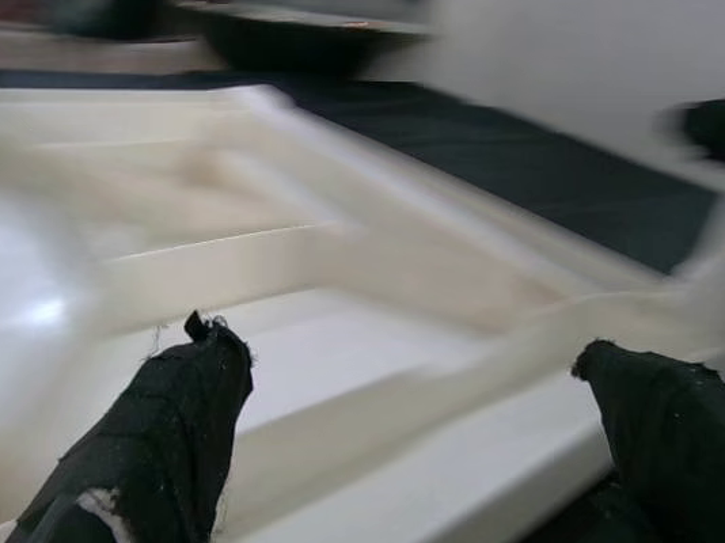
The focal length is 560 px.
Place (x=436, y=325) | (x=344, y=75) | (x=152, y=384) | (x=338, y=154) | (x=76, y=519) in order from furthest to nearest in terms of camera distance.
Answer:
(x=344, y=75)
(x=338, y=154)
(x=436, y=325)
(x=152, y=384)
(x=76, y=519)

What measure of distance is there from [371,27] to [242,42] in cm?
19.9

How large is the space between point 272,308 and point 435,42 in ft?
2.60

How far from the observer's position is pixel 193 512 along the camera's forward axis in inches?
2.93

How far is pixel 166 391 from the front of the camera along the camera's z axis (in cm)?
7.5

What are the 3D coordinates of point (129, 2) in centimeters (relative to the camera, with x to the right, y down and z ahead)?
(-40.7, -47.2, 100.2)

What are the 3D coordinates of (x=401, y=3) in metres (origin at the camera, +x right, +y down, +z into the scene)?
(0.062, -0.425, 0.890)

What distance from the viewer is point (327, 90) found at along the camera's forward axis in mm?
824

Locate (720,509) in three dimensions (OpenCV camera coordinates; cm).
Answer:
(4.3, 2.9, 6.5)

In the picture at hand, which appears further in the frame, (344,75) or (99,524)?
(344,75)

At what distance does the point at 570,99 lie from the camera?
79.3cm

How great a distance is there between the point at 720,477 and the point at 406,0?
3.100ft

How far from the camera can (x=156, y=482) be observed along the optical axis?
0.07 metres

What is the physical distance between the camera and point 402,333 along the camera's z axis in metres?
0.27

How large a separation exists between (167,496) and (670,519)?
66mm

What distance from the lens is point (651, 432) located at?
0.08 meters

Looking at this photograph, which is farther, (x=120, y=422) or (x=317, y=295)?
(x=317, y=295)

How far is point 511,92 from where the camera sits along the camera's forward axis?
0.85 metres

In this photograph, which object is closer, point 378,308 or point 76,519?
point 76,519

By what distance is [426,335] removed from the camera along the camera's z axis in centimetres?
26.6

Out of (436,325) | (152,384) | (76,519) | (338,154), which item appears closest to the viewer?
(76,519)

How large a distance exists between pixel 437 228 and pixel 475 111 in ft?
1.90

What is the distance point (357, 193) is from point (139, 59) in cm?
83.0
